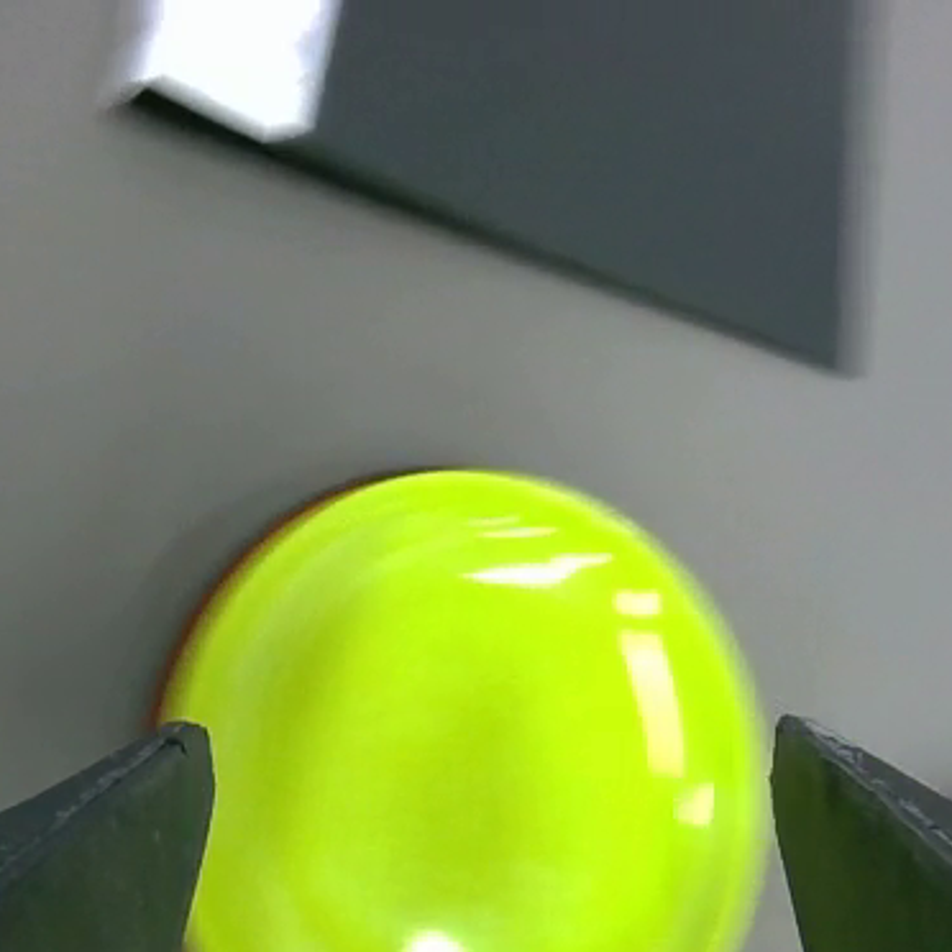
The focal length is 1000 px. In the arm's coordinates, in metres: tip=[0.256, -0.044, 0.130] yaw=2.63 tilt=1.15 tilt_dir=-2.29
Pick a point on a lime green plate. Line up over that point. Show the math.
Lime green plate: pixel (477, 894)
Spot straight below the gripper: (323, 785)
Offset right in the image ≈ 0.042 m
Offset up in the image ≈ -0.026 m
Image right, in the arm's axes = (cos(yaw), sin(yaw)) = (cos(2.63), sin(2.63)) = (-0.872, 0.490)
Image up, in the arm's axes = (-sin(yaw), cos(yaw)) = (-0.490, -0.872)
Move = offset right × image right + offset up × image up = 0.042 × (-0.872, 0.490) + (-0.026) × (-0.490, -0.872) = (-0.024, 0.043) m
Goal = tip + move = (0.256, -0.044) + (-0.024, 0.043) = (0.232, -0.001) m
Distance to move = √((-0.024)² + 0.043²) = 0.049 m
Already lined up (within 0.02 m)? 0.049 ≥ 0.02, so no
